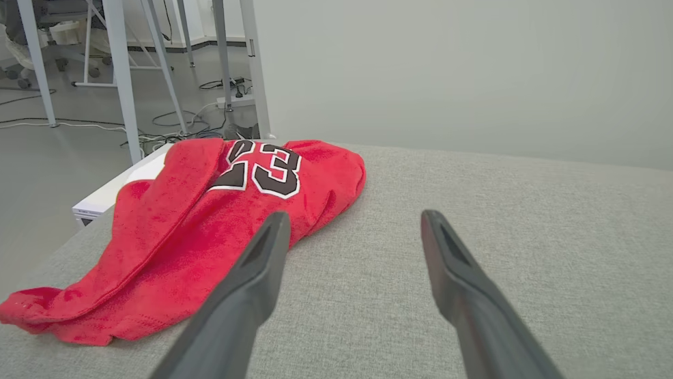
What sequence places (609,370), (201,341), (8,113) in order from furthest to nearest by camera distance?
(8,113) > (609,370) > (201,341)

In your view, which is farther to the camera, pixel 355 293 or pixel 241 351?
pixel 355 293

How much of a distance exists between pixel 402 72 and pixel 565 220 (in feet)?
1.448

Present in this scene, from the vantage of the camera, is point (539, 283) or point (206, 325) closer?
point (206, 325)

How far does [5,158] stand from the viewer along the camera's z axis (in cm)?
133.2

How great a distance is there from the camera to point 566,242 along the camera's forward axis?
293 mm

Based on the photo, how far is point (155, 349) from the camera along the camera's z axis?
0.736 feet

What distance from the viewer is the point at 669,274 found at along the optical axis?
258 mm

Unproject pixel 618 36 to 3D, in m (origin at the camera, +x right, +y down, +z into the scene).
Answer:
(0.466, -0.254, 0.533)

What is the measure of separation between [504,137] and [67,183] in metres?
1.376

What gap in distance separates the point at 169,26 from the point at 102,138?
59.20 inches

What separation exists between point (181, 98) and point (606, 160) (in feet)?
6.284

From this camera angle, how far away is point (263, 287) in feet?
0.261

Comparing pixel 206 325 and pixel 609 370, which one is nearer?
pixel 206 325

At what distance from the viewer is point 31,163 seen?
1.290 m

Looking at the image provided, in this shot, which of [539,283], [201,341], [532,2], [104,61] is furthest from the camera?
[104,61]

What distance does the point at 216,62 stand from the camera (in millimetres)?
2537

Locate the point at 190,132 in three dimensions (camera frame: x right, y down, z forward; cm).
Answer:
(-63.4, -25.0, 146.7)

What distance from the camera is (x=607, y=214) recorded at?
32.8 cm

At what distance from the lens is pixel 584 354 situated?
8.22 inches

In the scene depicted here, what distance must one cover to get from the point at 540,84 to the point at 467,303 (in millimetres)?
671

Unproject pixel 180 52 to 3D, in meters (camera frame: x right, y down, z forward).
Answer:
(-1.259, -1.111, 2.724)

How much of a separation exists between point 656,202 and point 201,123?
5.247 feet
